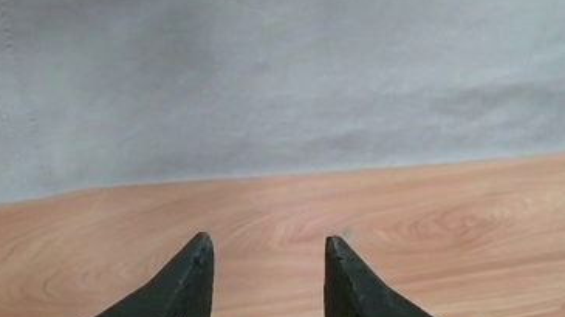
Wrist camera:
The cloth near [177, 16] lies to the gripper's left.
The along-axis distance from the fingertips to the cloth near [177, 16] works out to 7 cm.
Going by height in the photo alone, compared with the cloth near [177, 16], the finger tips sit lower.
